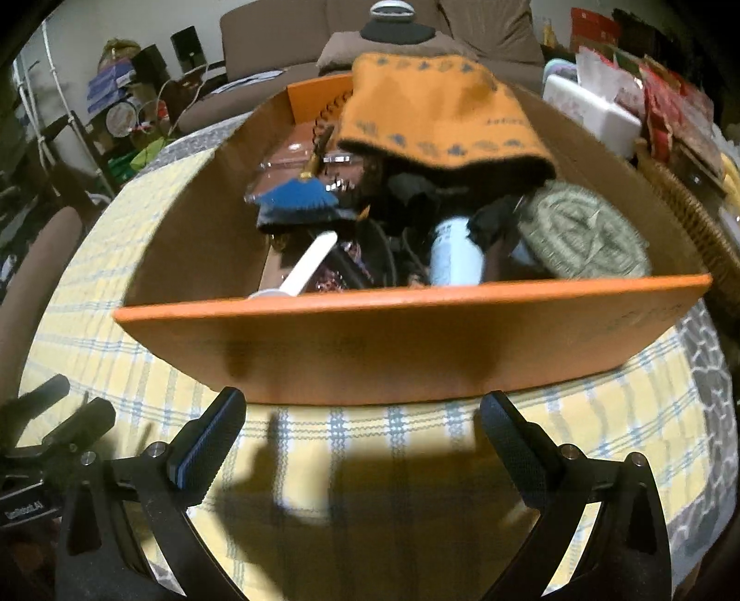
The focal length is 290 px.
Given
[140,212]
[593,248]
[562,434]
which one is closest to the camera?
[593,248]

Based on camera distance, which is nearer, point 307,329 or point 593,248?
point 307,329

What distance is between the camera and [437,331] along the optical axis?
69mm

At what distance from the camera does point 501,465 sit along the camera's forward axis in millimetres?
111

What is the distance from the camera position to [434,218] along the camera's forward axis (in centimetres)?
15.2

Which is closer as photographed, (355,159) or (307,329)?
(307,329)

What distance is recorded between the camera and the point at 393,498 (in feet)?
0.363

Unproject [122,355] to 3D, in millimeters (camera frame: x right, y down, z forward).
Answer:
(-198, 39, 170)

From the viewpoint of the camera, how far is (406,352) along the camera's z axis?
0.080 meters

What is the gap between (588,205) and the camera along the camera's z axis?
0.357 feet

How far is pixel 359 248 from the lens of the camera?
16.2 cm

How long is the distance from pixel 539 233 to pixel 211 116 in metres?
1.216

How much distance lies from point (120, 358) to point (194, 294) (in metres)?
0.137

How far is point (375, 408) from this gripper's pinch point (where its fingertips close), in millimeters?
17

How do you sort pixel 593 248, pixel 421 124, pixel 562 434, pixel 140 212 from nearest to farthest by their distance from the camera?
pixel 593 248 < pixel 562 434 < pixel 421 124 < pixel 140 212

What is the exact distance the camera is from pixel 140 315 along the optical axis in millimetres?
66

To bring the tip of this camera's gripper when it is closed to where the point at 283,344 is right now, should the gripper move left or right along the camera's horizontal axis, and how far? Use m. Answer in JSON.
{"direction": "left", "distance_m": 0.023}

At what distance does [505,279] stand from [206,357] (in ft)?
0.436

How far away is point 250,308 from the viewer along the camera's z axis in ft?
0.205

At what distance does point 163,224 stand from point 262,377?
3.14 inches

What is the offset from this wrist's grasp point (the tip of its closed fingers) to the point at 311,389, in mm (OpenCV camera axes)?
(-23, -3, -16)

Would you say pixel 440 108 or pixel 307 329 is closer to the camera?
pixel 307 329

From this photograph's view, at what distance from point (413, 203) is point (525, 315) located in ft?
0.299

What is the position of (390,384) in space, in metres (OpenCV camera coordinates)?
(0.010, 0.030, 0.106)

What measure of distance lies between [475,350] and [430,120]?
0.142 metres

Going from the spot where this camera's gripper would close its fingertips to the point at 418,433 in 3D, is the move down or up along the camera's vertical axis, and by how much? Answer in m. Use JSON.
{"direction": "down", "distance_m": 0.025}

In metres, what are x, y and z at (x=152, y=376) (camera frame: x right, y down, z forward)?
(-0.149, 0.049, 0.156)
